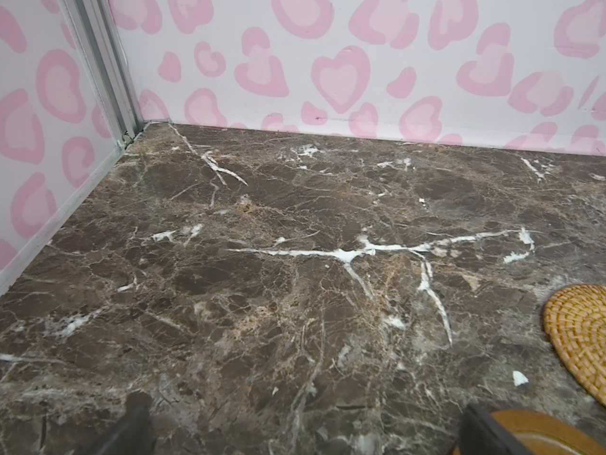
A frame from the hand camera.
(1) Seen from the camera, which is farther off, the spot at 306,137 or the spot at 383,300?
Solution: the spot at 306,137
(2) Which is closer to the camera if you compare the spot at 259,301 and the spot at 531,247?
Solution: the spot at 259,301
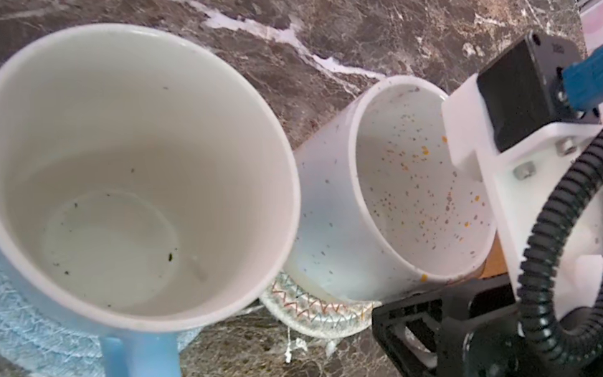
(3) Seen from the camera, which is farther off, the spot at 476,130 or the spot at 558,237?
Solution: the spot at 476,130
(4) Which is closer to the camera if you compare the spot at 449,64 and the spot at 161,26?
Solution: the spot at 161,26
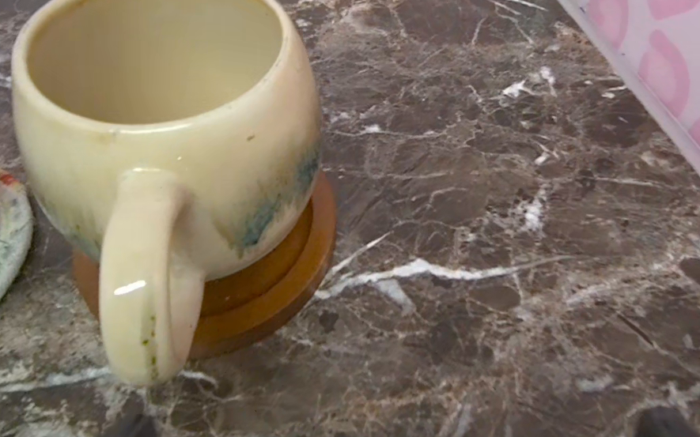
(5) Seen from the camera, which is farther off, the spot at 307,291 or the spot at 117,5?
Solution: the spot at 307,291
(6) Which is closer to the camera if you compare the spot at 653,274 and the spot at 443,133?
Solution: the spot at 653,274
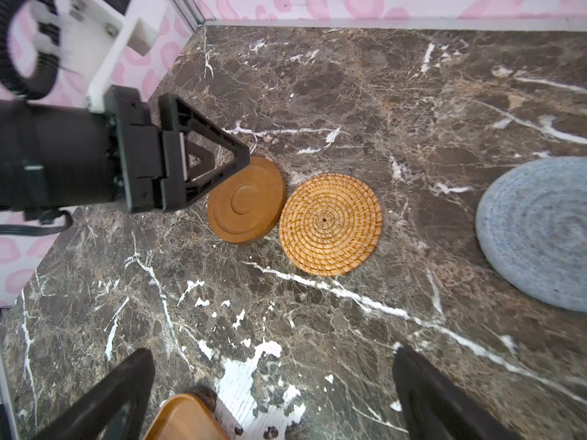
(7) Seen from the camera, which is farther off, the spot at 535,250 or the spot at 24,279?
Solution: the spot at 24,279
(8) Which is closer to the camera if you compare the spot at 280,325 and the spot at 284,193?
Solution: the spot at 280,325
